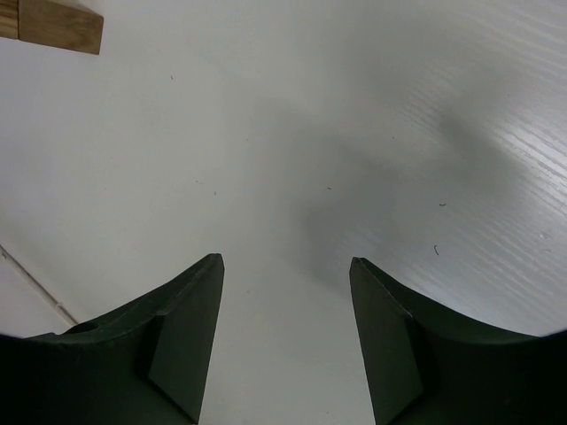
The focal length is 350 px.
Input: Please tell me the depth of point [261, 156] as seen from the camera.
Output: 240 millimeters
Input: Depth of point [185, 147] from the viewer?
Output: 267 millimeters
Input: What is the depth value of point [9, 319]?
Output: 457 millimeters
